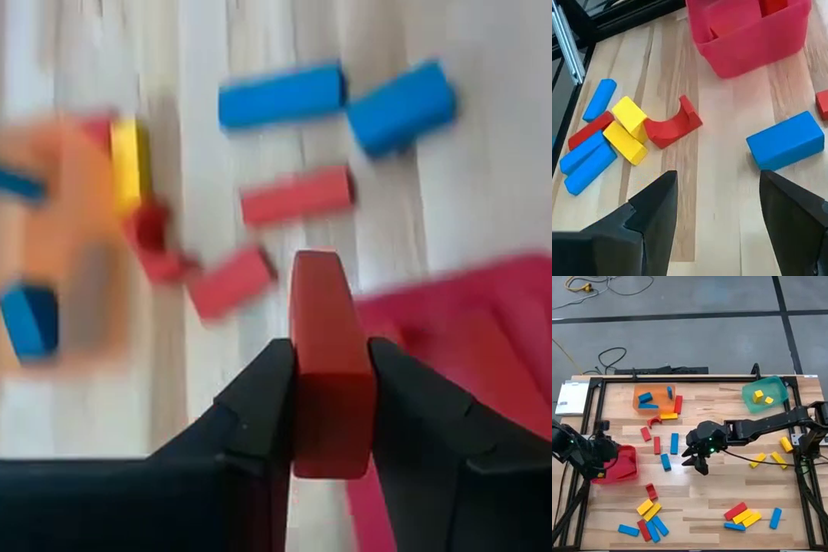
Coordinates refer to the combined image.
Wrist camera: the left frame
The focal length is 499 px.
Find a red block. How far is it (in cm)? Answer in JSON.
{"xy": [323, 328], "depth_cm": 11.2}
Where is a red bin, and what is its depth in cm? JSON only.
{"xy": [504, 361], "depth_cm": 26.8}
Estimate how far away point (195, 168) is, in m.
0.377
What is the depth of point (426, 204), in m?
0.308
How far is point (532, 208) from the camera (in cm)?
28.5
